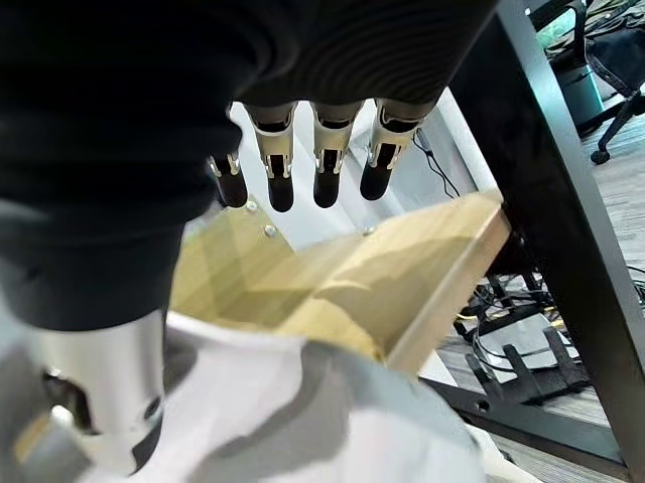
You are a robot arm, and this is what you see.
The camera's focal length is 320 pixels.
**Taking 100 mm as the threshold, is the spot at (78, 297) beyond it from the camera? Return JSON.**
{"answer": false}

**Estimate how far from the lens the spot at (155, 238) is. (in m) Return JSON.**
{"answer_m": 0.057}

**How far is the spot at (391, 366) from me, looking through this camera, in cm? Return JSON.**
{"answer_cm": 12.0}

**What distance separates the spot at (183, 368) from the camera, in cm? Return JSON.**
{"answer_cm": 11.6}

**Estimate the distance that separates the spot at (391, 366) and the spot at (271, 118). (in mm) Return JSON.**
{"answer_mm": 106}

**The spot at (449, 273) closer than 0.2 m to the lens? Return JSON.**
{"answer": true}

